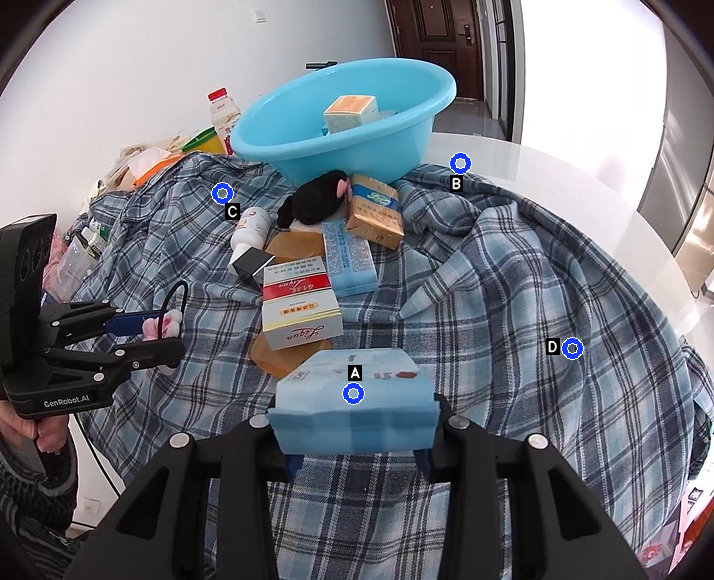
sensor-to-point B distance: 0.368 m
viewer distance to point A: 0.065 m
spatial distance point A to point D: 0.192 m
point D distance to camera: 0.159 m
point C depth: 0.402 m
